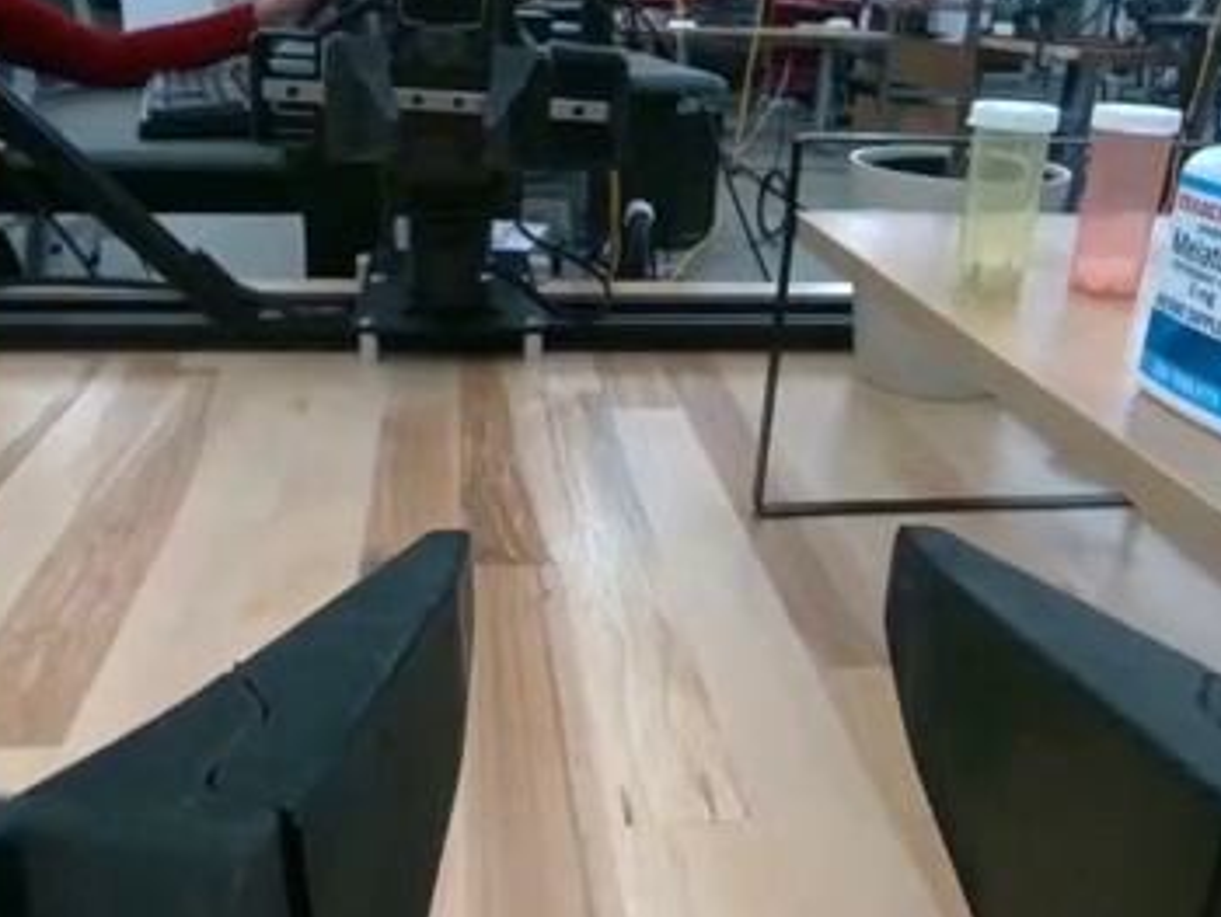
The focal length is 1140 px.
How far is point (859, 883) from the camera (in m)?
0.33
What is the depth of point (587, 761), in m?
0.37
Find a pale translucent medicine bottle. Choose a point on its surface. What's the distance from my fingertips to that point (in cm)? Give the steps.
Where the fingertips would meet: at (685, 581), depth ≈ 10.9 cm
Pale translucent medicine bottle: at (1009, 123), depth ≈ 35.5 cm
Forward = object depth − fingertip depth = 35.5 − 10.9 = 24.6 cm
Right of the fingertips ≈ 12.6 cm
Down from the fingertips ≈ -10.2 cm
Straight-line distance = √(forward² + right² + down²) = √(24.6² + 12.6² + (-10.2)²) = 29.5 cm
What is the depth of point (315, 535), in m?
0.51
